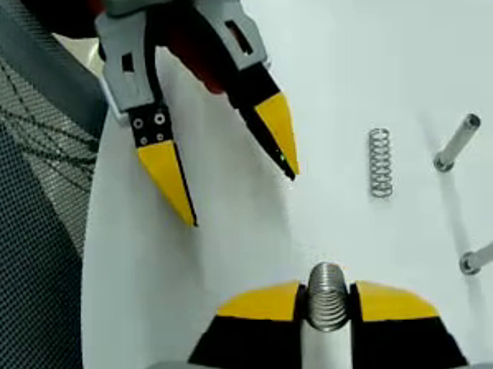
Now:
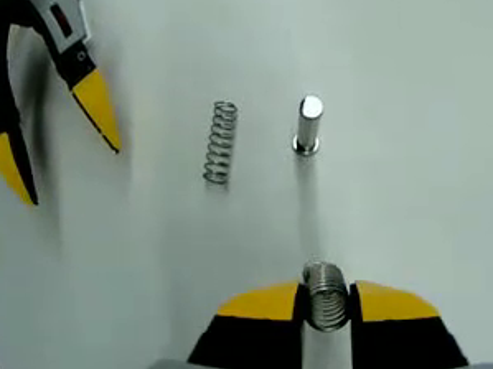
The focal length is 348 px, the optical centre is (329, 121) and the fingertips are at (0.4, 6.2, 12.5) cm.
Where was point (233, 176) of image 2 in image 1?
[394, 190]
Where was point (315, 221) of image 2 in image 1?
[461, 223]
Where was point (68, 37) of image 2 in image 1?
[249, 55]
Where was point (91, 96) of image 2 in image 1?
[275, 118]
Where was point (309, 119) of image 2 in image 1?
[472, 129]
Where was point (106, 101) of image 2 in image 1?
[288, 125]
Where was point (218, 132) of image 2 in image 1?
[377, 154]
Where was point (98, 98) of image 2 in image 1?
[281, 121]
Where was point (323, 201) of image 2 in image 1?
[464, 207]
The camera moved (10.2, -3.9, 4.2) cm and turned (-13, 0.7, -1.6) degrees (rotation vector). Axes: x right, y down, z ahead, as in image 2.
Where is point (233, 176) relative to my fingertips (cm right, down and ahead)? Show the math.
In image 1: (394, 190)
Lens distortion: small
Without the rotation = (394, 190) rotated by (13, -0.7, 1.6) degrees = (388, 112)
Disparity in x = 388 - 233 = 155 px
Pixels from centre = 388 - 329 = 59 px
Depth = (focal length * move right - pixels from centre * move ahead) / disparity = (348 * 10.2 - 59 * 4.2) / 155 = (3549.6 - 247.8) / 155 = 3301.8 / 155 = 21.3 cm
Right of the camera ≈ -6.1 cm
Down from the camera ≈ 3.5 cm
Offset = (right, down, depth) - fingertips = (-6.1, 3.5, 21.3) - (0.4, 6.2, 12.5) = (-6.5, -2.7, 8.8) cm
Would the fingertips close on that exact spot? no
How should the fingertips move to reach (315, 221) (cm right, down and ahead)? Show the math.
In image 1: (461, 223)
Lens distortion: too large to triangulate
Depth ≈ 20.6 cm
Right of the camera ≈ -0.8 cm
Down from the camera ≈ 6.1 cm
Offset = (right, down, depth) - fingertips = (-0.8, 6.1, 20.6) - (0.4, 6.2, 12.5) = (-1.2, -0.1, 8.1) cm
Would the fingertips close on that exact spot? no
